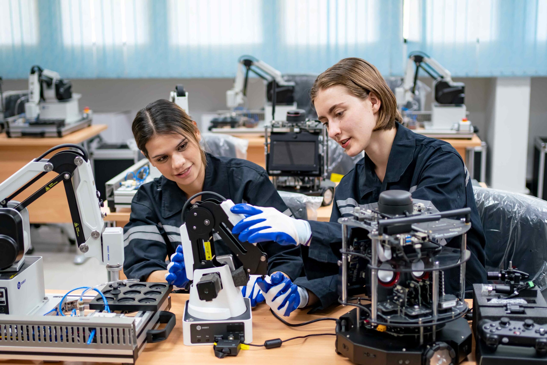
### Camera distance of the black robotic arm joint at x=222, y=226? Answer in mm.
1970 mm.

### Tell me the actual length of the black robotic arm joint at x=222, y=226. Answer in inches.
9.9 in.

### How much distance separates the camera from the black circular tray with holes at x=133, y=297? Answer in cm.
204.5 cm.

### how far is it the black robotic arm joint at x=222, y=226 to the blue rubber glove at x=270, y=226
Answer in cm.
12.4 cm.

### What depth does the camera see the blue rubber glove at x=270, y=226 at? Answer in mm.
1934 mm.

